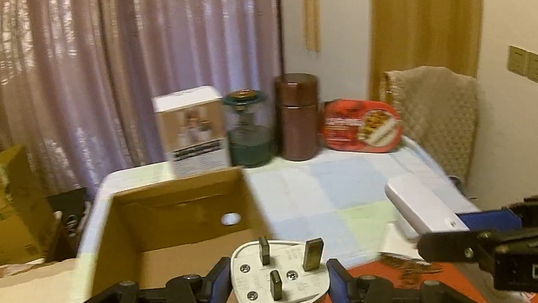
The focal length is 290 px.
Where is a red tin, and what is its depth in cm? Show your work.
Location: (360, 126)
Opposite edges: (360, 152), (363, 100)
Size in pixels = sqrt((363 - 360)^2 + (152 - 100)^2) = 52 px
Physical size ≈ 13.0 cm
Depth = focal length * physical size / size in pixels = 290 * 13.0 / 52 = 72.5 cm
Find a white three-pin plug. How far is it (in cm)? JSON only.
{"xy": [278, 285], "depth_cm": 12.8}
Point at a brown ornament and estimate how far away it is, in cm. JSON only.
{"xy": [410, 270], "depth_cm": 40.4}
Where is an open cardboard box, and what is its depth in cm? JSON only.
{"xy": [178, 218], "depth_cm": 44.7}
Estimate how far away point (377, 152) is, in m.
0.710
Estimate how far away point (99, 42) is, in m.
1.071
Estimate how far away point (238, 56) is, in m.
1.339
